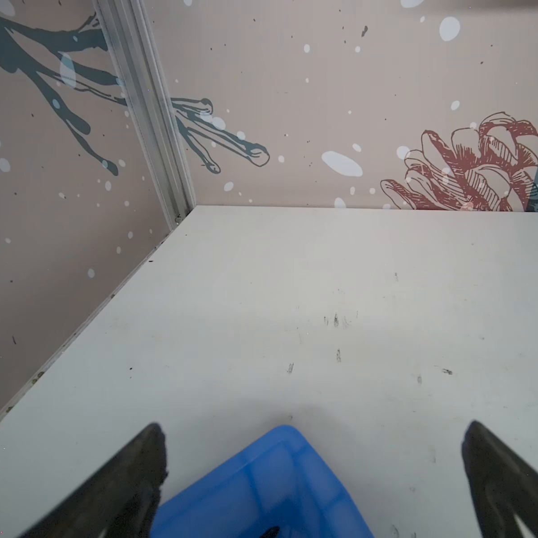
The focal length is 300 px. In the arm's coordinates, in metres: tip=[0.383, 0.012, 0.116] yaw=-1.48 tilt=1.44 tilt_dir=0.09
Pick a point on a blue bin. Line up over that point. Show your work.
Blue bin: at (275, 486)
Where the gripper would land: (313, 507)
Gap right in the picture ≈ -0.018 m
Gap up in the picture ≈ 0.013 m
Picture right, in the arm's axes = (cos(yaw), sin(yaw)) = (cos(-1.48), sin(-1.48)) = (0.091, -0.996)
Picture up, in the arm's axes = (-sin(yaw), cos(yaw)) = (0.996, 0.091)
Move = gap right × picture right + gap up × picture up = -0.018 × (0.091, -0.996) + 0.013 × (0.996, 0.091) = (0.011, 0.019) m
Target = tip + move = (0.383, 0.012) + (0.011, 0.019) = (0.394, 0.031) m
Length of the move = √(0.011² + 0.019²) = 0.022 m
Already lined up (within 0.02 m)? 0.022 ≥ 0.02, so no
